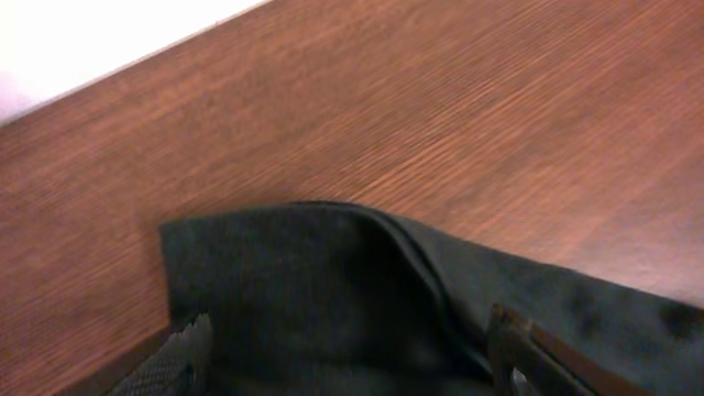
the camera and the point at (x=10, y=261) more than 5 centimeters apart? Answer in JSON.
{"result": true}

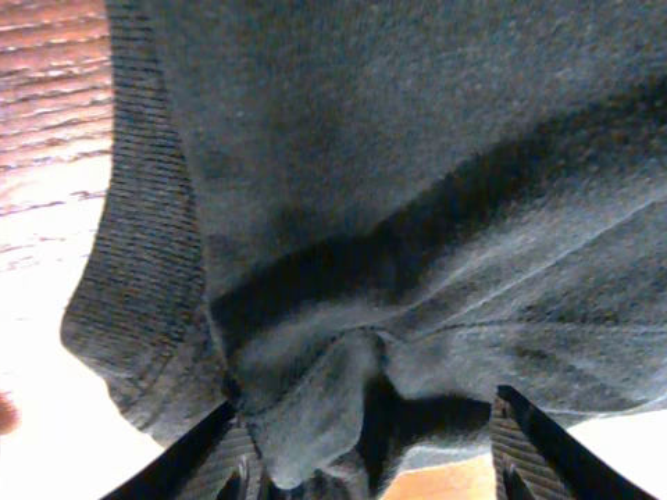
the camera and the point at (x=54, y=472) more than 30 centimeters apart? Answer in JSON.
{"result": false}

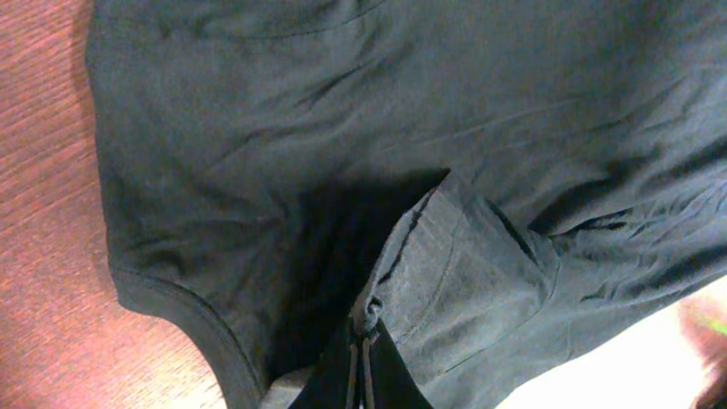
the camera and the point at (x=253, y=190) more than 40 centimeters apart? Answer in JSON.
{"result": false}

